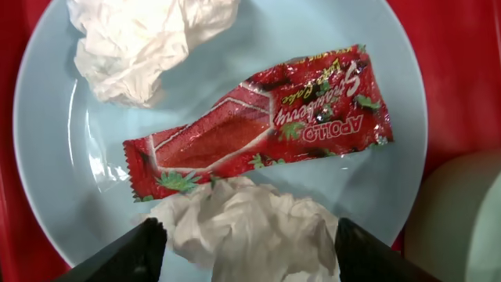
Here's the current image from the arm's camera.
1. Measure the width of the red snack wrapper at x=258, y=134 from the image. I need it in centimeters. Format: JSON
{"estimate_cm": 4.2}
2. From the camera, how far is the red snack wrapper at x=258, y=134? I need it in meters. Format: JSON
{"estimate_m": 0.122}
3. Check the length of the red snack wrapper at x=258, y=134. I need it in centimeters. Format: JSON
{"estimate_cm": 13.2}
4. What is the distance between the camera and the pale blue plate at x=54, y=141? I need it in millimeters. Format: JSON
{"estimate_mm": 109}
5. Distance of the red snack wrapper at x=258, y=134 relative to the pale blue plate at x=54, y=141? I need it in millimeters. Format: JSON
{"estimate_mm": 90}
